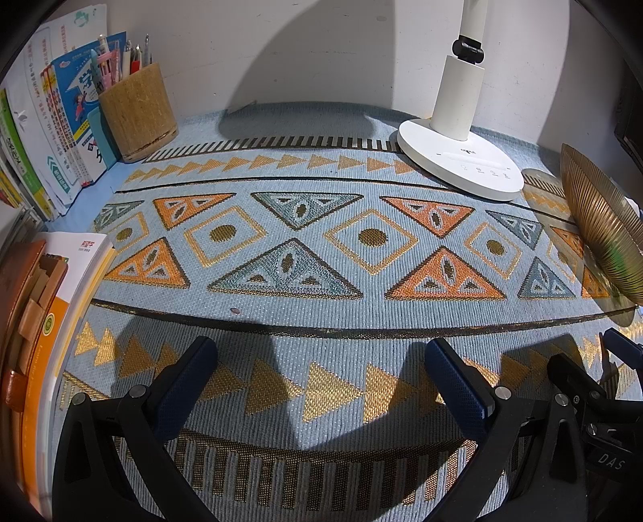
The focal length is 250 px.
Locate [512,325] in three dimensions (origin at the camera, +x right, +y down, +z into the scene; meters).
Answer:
(0.121, 0.036, 0.117)

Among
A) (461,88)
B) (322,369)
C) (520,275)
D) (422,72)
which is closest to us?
(322,369)

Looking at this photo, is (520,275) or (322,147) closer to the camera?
(520,275)

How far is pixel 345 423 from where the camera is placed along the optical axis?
9.3cm

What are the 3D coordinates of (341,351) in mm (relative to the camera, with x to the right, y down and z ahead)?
(11, 40, 113)

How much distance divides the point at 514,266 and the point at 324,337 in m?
0.151

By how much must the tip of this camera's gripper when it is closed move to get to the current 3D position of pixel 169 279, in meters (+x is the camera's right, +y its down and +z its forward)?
(-0.095, -0.027, 0.006)

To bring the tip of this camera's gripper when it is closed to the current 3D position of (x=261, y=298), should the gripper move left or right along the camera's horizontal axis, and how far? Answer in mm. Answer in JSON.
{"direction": "left", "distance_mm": 31}

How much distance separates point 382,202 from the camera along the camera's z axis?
17.8 cm

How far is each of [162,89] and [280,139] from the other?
19.6cm

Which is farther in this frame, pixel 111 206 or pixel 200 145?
pixel 200 145

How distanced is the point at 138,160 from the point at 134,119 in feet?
0.193

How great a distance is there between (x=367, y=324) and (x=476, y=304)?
7.1 centimetres

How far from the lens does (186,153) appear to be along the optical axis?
0.237m

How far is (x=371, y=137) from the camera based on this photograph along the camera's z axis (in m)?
0.247

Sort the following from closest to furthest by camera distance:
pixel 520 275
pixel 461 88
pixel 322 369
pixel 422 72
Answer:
pixel 322 369, pixel 520 275, pixel 461 88, pixel 422 72

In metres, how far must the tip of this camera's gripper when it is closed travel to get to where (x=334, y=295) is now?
0.022

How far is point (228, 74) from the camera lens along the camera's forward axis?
24.8 cm

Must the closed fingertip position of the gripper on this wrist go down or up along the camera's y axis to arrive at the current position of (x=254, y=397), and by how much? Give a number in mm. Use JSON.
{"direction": "down", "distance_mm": 24}

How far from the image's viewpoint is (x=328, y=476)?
7.8cm

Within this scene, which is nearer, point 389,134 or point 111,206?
point 111,206

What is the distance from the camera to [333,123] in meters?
0.268

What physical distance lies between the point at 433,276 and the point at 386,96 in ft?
0.896

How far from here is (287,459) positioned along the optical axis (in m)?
0.083

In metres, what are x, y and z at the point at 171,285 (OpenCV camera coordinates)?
(-0.092, 0.011, 0.134)

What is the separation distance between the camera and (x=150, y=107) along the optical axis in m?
0.208

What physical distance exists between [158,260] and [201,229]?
3.9cm
